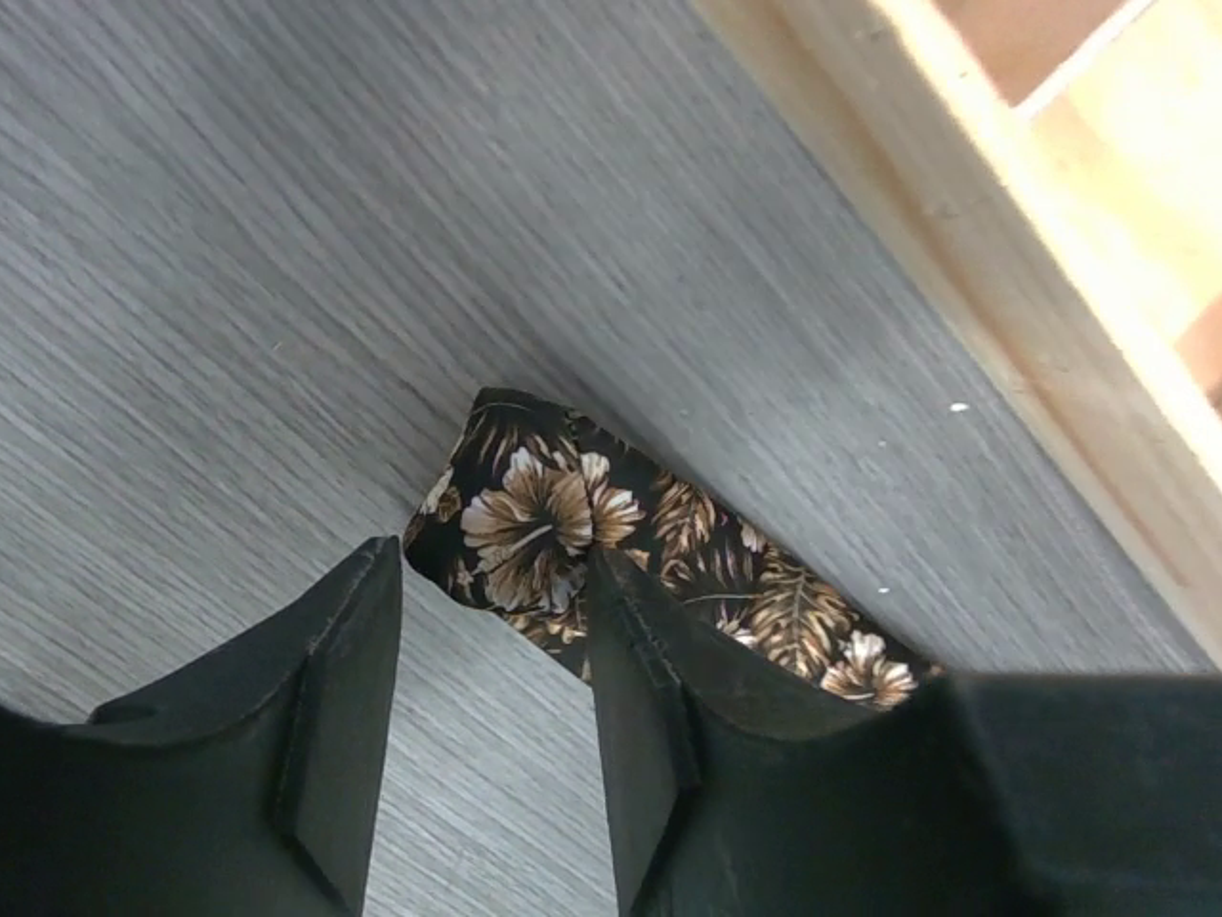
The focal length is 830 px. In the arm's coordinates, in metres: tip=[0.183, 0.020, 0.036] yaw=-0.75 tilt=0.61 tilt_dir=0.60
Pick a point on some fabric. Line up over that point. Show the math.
Fabric: at (552, 491)
Going straight down, the gripper lands at: (489, 562)
Offset right in the picture ≈ 0.012 m
Offset up in the picture ≈ 0.011 m
Picture right, in the arm's axes = (cos(yaw), sin(yaw)) = (cos(-0.75), sin(-0.75)) = (0.732, -0.682)
Picture up, in the arm's axes = (-sin(yaw), cos(yaw)) = (0.682, 0.732)
Move = offset right * picture right + offset up * picture up = 0.012 * (0.732, -0.682) + 0.011 * (0.682, 0.732) = (0.016, 0.000) m
Goal = tip + move = (0.183, 0.020) + (0.016, 0.000) = (0.199, 0.020) m
Distance to move = sqrt(0.016^2 + 0.000^2) = 0.016 m
Lined up already (within 0.02 m)? 0.016 < 0.02, so yes
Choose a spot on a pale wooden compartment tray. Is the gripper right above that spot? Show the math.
Pale wooden compartment tray: at (1062, 128)
Going straight down, the gripper lands at: (489, 562)
Offset right in the picture ≈ 0.115 m
Offset up in the picture ≈ 0.077 m
Picture right, in the arm's axes = (cos(yaw), sin(yaw)) = (cos(-0.75), sin(-0.75)) = (0.732, -0.682)
Picture up, in the arm's axes = (-sin(yaw), cos(yaw)) = (0.682, 0.732)
Move = offset right * picture right + offset up * picture up = 0.115 * (0.732, -0.682) + 0.077 * (0.682, 0.732) = (0.137, -0.022) m
Goal = tip + move = (0.183, 0.020) + (0.137, -0.022) = (0.320, -0.002) m
Distance to move = sqrt(0.137^2 + (-0.022)^2) = 0.139 m
Lined up (within 0.02 m)? 0.139 >= 0.02, so no
